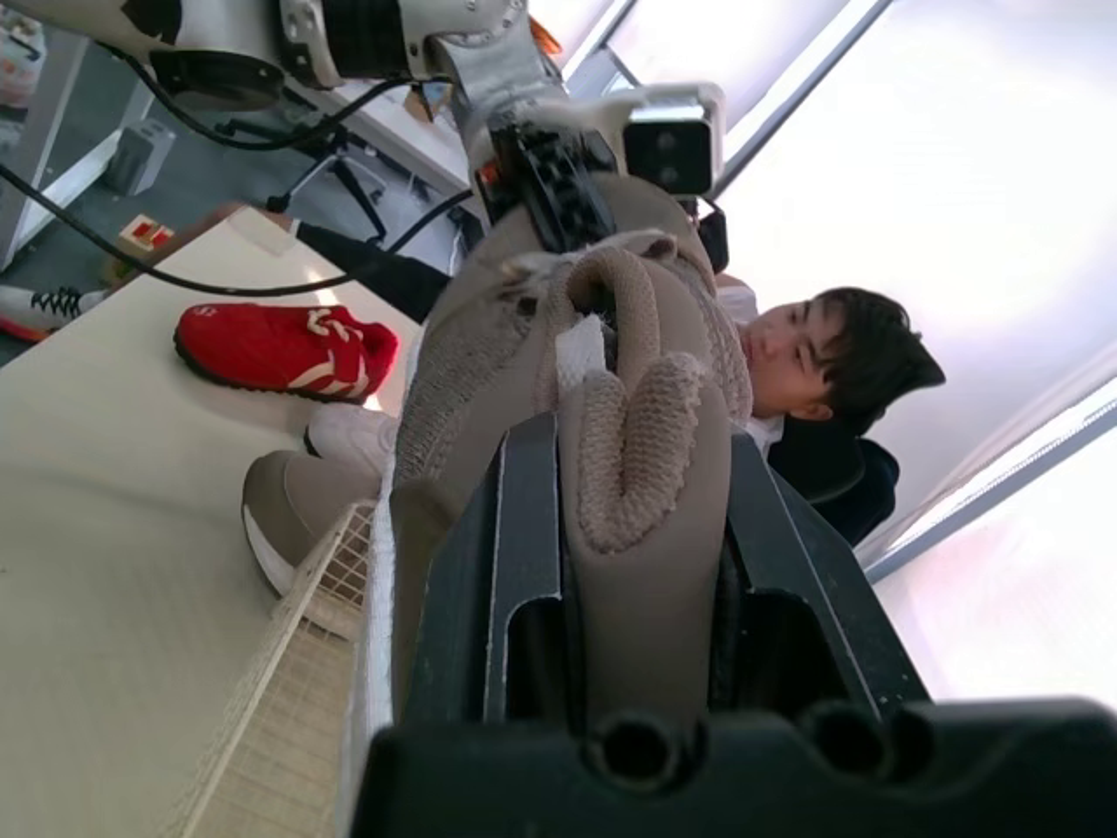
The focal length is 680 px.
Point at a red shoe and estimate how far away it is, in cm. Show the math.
Pixel: (323, 357)
Edges: (174, 344), (396, 357)
Apparent size = √((396 - 174)² + (357 - 344)²) = 222 px
True size ≈ 16.2 cm
Distance from the camera = focal length × true size / apparent size = 680 × 16.2 / 222 = 49.6 cm
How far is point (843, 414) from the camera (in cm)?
91.8
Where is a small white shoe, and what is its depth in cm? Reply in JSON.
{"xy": [346, 435], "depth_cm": 50.4}
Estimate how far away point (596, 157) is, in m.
0.25
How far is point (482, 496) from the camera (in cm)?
7.0
